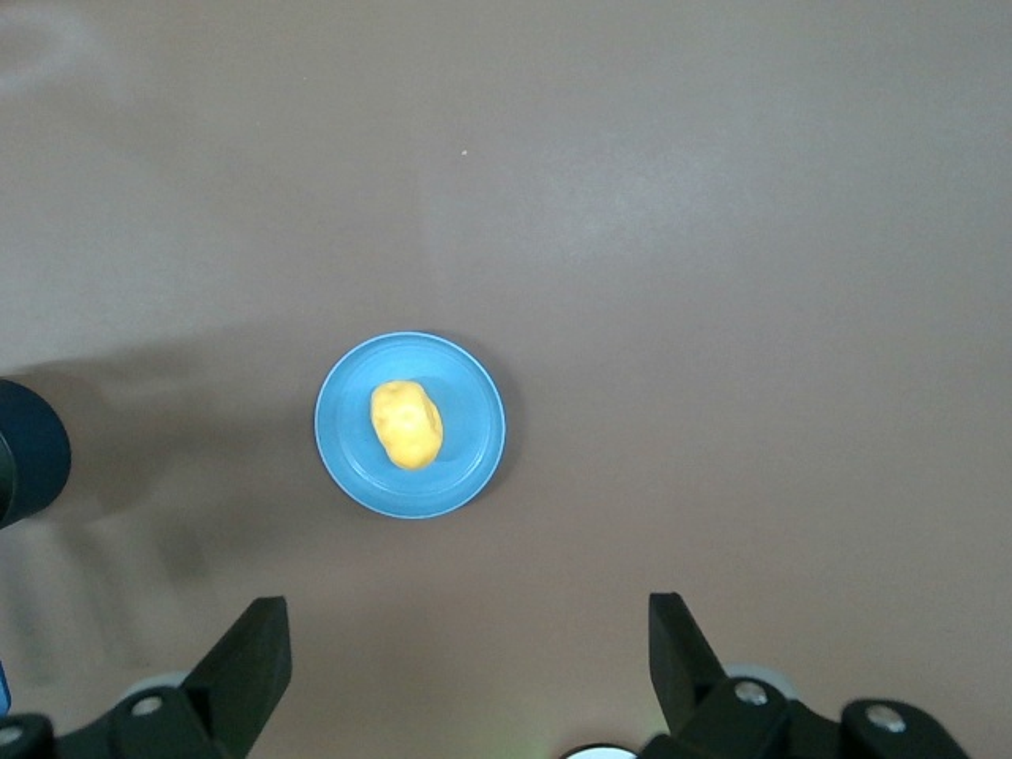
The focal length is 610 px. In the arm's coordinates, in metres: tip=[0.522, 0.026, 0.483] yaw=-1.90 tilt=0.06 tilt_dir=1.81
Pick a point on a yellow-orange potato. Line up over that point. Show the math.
Yellow-orange potato: pixel (408, 426)
Going straight down, the gripper lands at: (517, 371)
Offset right in the picture ≈ -0.103 m
Offset up in the picture ≈ -0.044 m
Picture right, in the arm's axes = (cos(yaw), sin(yaw)) = (cos(-1.90), sin(-1.90)) = (-0.323, -0.946)
Picture up, in the arm's axes = (-sin(yaw), cos(yaw)) = (0.946, -0.323)
Move = offset right × picture right + offset up × picture up = -0.103 × (-0.323, -0.946) + (-0.044) × (0.946, -0.323) = (-0.008, 0.112) m
New position = tip + move = (0.522, 0.026) + (-0.008, 0.112) = (0.514, 0.138) m
Distance to move = √((-0.008)² + 0.112²) = 0.112 m
Lined up before the move (within 0.02 m)? 0.112 ≥ 0.02, so no
